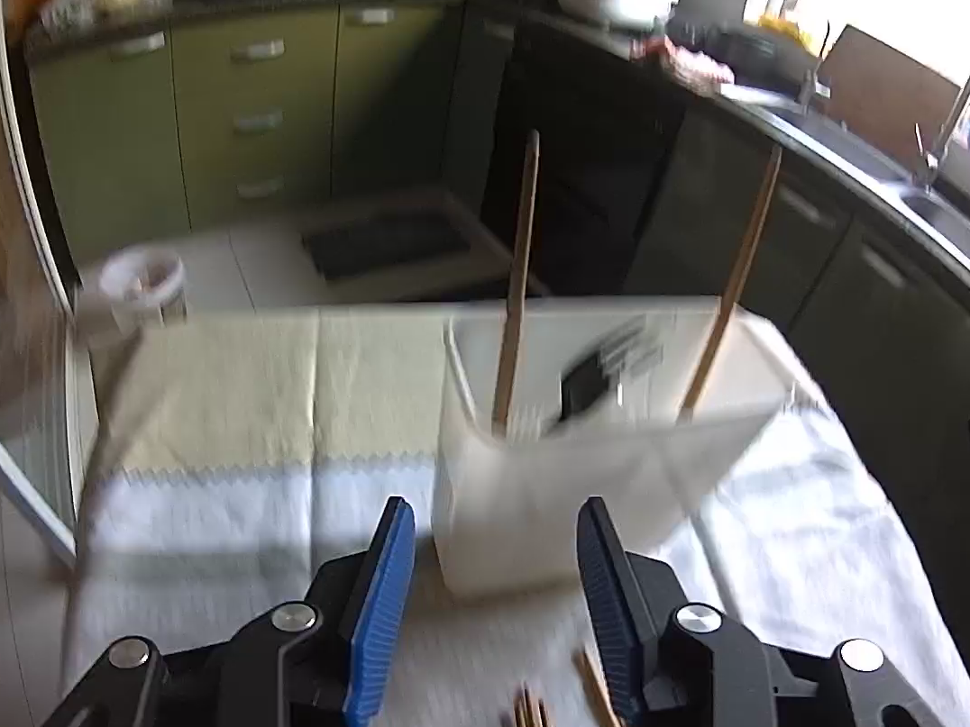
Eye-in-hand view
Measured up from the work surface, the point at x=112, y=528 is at 0 mm.
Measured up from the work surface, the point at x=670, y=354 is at 138 mm.
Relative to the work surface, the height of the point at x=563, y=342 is 142 mm.
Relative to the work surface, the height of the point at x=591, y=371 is 131 mm.
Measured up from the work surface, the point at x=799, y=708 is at 222 mm.
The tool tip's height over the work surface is 178 mm.
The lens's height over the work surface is 295 mm.
